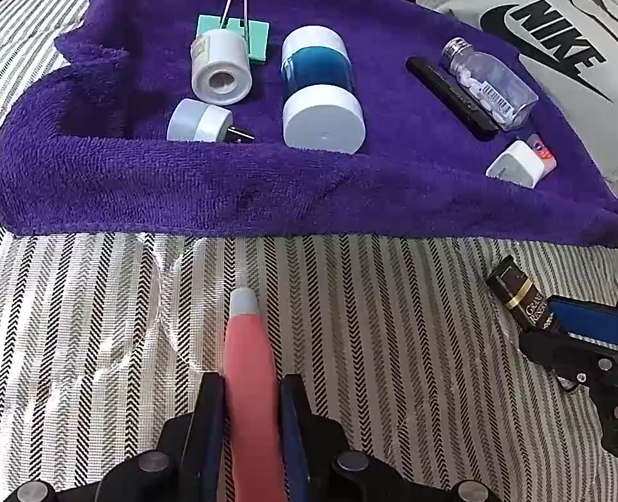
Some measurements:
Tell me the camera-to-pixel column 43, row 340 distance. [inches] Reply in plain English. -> From where the picture was taken, pixel column 43, row 340 is about 4.3 in away.
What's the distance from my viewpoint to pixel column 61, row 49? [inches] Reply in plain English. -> Pixel column 61, row 49 is at a depth of 5.0 in.
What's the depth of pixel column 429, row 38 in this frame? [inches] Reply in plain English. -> In this image, the depth of pixel column 429, row 38 is roughly 11.5 in.
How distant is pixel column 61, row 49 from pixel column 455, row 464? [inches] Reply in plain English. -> Going straight from pixel column 455, row 464 to pixel column 61, row 49 covers 9.2 in.
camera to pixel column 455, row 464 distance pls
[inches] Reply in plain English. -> The camera is separated from pixel column 455, row 464 by 5.1 in.
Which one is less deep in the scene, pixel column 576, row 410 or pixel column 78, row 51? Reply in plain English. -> Comparing how far pixel column 576, row 410 and pixel column 78, row 51 are from the camera, the nearer is pixel column 78, row 51.
